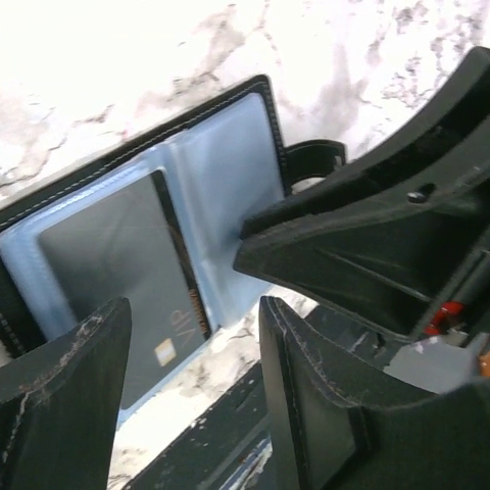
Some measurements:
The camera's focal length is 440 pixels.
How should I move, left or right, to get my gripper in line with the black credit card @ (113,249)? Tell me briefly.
Should be left.
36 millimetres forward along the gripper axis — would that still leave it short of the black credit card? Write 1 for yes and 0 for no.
0
